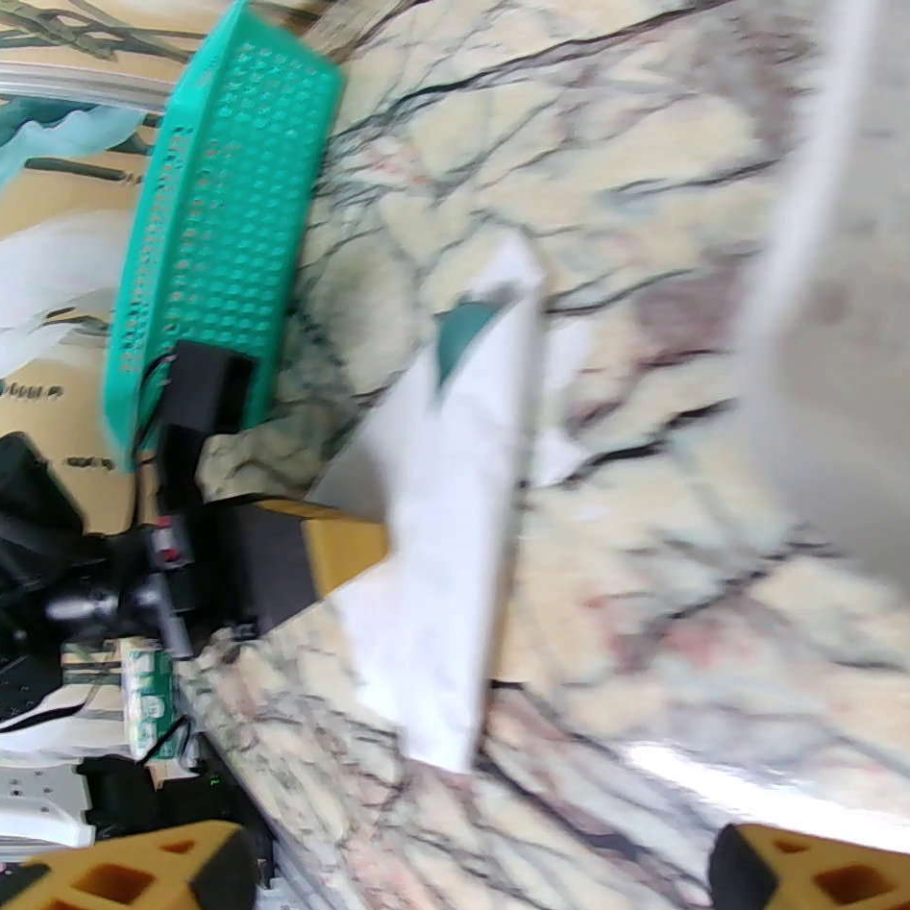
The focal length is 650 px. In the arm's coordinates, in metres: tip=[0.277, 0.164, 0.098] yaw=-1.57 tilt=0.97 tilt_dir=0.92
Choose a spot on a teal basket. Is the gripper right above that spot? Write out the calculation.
Teal basket: at (217, 233)
Going straight down, the gripper lands at: (779, 689)
Gap right in the image ~ -0.313 m
Gap up in the image ~ 0.234 m
Image right, in the arm's axes = (cos(yaw), sin(yaw)) = (cos(-1.57), sin(-1.57)) = (0.001, -1.000)
Image up, in the arm's axes = (-sin(yaw), cos(yaw)) = (1.000, 0.001)
Move = gap right * image right + gap up * image up = -0.313 * (0.001, -1.000) + 0.234 * (1.000, 0.001) = (0.234, 0.313) m
Target = tip + move = (0.277, 0.164) + (0.234, 0.313) = (0.511, 0.477) m
Distance to move = sqrt(0.234**2 + 0.313**2) = 0.391 m
Lined up (within 0.02 m)? 0.391 >= 0.02, so no
